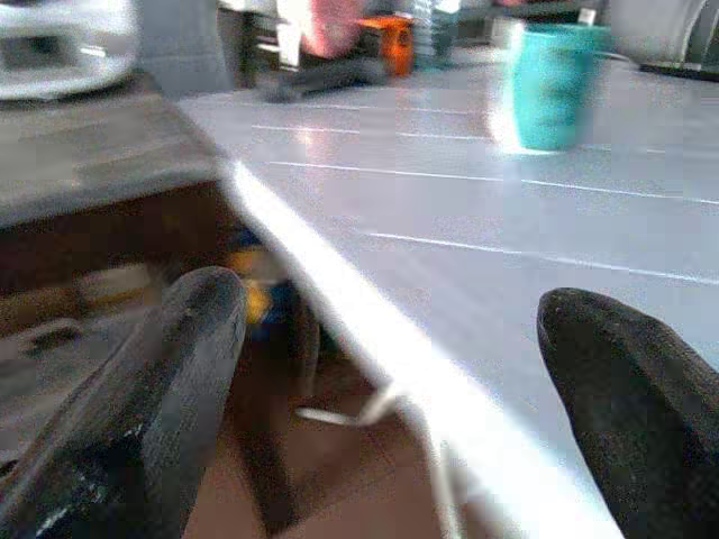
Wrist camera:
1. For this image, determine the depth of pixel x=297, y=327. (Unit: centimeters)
99.0 centimeters
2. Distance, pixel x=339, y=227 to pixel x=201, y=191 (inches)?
7.5 inches
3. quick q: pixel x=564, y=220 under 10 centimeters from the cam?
Nope
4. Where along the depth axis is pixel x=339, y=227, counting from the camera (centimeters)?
29.8 centimeters
